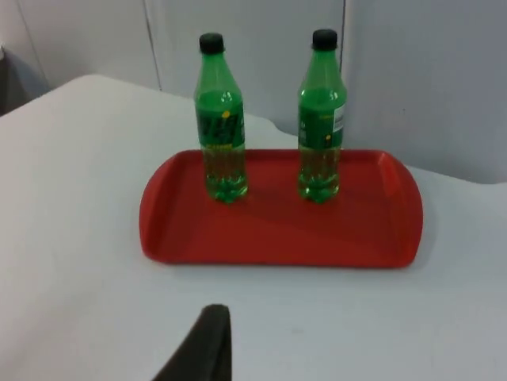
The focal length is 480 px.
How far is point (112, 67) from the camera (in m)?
1.06
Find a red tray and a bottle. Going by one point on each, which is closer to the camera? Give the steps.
Red tray: at (368, 226), depth ≈ 65.7 cm
Bottle: at (322, 93), depth ≈ 59.6 cm
Comparison: 59.6 < 65.7
Closer to the camera: bottle
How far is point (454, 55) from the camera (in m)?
0.66
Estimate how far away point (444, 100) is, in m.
0.71
